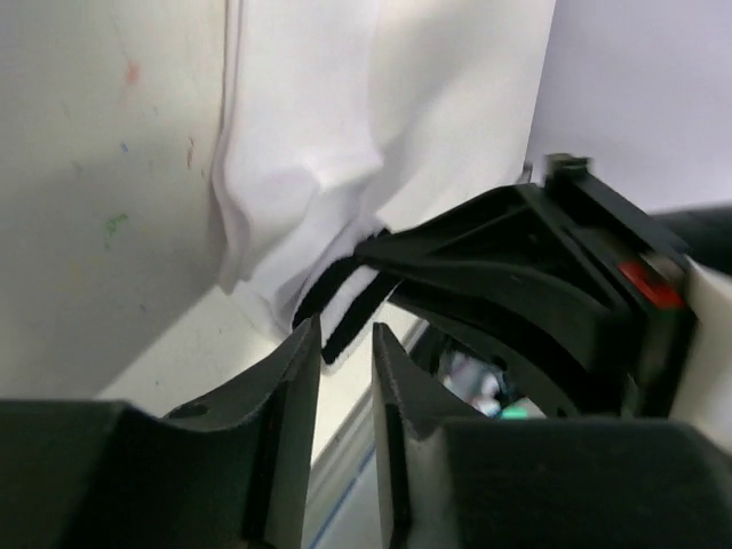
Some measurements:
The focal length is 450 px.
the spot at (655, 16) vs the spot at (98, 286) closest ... spot at (98, 286)
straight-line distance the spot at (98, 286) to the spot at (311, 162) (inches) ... 3.8
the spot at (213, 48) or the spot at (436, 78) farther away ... spot at (436, 78)
